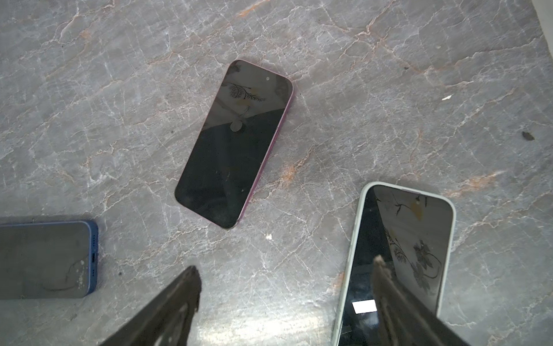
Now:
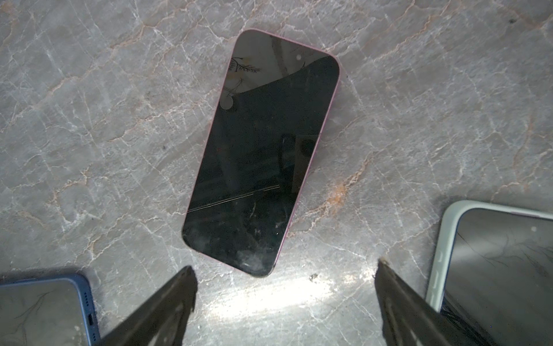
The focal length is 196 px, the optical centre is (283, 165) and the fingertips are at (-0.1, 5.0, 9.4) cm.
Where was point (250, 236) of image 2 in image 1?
[223, 197]
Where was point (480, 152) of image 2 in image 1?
[387, 150]
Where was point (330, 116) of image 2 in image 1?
[287, 118]
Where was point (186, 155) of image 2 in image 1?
[186, 138]
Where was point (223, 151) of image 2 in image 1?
[211, 136]
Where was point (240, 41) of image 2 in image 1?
[232, 66]
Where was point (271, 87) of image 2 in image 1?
[248, 97]
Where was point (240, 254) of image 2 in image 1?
[214, 210]
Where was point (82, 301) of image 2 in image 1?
[91, 241]
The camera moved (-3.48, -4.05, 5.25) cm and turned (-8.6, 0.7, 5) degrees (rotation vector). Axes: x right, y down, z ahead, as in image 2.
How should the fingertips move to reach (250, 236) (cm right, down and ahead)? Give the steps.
Same point in image 1: (223, 197)
Lens distortion: small
Corrected for the turn = (223, 197) rotated by (8.6, -0.7, -5) degrees = (223, 173)
Shift in y = 173 − 236 = -63 px
Pixels from centre = 173 − 165 = 8 px
Depth = (focal length × move down − pixels from centre × move ahead) / shift = (196 × (-4.05) − 8 × 5.25) / (-63) = (-793.8 − 42) / (-63) = -835.8 / (-63) = 13.3 cm
Right of the camera ≈ -2.3 cm
Down from the camera ≈ 4.5 cm
Offset = (right, down, depth) − fingertips = (-2.3, 4.5, 13.3) − (-0.1, 5.0, 9.4) = (-2.2, -0.5, 3.9) cm
Between the fingers? no
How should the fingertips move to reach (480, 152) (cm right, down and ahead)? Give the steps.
Same point in image 1: (387, 150)
Lens distortion: small
Corrected for the turn = (387, 150) rotated by (8.6, -0.7, -5) degrees = (384, 111)
Shift in x = 384 − 480 = -96 px
Pixels from centre = 384 − 283 = 101 px
Depth = (focal length × move right − pixels from centre × move ahead) / shift = (196 × (-3.48) − 101 × 5.25) / (-96) = (-682.08 − 530.25) / (-96) = -1212.33 / (-96) = 12.6 cm
Right of the camera = (x − centre x) × depth / focal length = (480 − 283) × 12.6 / 196 = 12.7 cm
Down from the camera = (y − centre y) × depth / focal length = (152 − 165) × 12.6 / 196 = -0.8 cm
Offset = (right, down, depth) − fingertips = (12.7, -0.8, 12.6) − (-0.1, 5.0, 9.4) = (12.8, -5.8, 3.2) cm
Between the fingers? no
